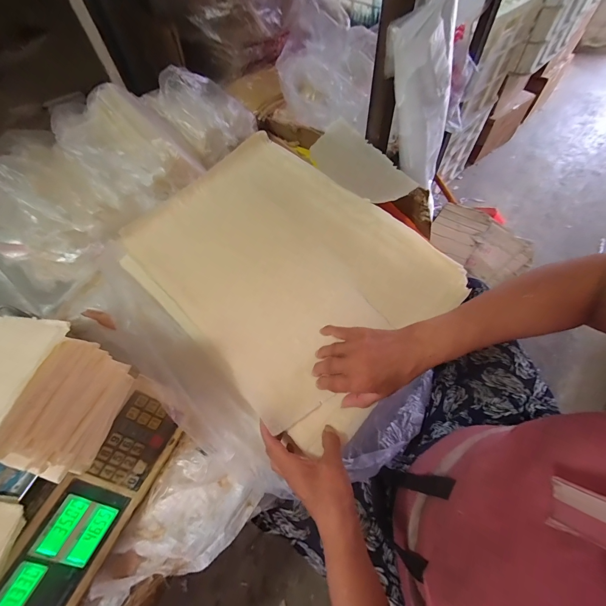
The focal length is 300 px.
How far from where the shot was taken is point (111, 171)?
54.7 centimetres

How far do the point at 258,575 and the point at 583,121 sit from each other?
240.6 cm

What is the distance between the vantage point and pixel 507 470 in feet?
0.957

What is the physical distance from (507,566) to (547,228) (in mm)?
1434

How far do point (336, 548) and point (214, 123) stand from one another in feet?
2.483

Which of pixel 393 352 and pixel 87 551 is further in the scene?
pixel 87 551

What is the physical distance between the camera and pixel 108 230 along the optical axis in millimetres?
605

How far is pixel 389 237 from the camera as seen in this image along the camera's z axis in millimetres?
500

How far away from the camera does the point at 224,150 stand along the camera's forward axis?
0.709m

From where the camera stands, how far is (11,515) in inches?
12.01

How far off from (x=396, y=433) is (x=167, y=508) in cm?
33.8

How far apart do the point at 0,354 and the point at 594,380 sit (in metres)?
1.281

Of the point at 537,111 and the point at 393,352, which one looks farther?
the point at 537,111

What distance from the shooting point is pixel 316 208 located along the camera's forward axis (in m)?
0.547

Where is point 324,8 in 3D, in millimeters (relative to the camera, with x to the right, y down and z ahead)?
(59, -810, 830)

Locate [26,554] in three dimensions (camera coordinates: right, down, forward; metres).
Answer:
(-0.310, 0.282, 0.338)

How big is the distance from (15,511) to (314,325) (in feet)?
1.278

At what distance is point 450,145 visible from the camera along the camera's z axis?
3.849 feet

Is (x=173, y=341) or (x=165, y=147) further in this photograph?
(x=165, y=147)

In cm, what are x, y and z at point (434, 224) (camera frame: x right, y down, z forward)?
(48.8, -29.0, 111.5)

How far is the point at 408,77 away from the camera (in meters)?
0.459

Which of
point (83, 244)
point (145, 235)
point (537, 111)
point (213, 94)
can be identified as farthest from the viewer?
point (537, 111)

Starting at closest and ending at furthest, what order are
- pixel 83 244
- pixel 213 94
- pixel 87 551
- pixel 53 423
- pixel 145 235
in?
pixel 53 423 → pixel 87 551 → pixel 145 235 → pixel 83 244 → pixel 213 94
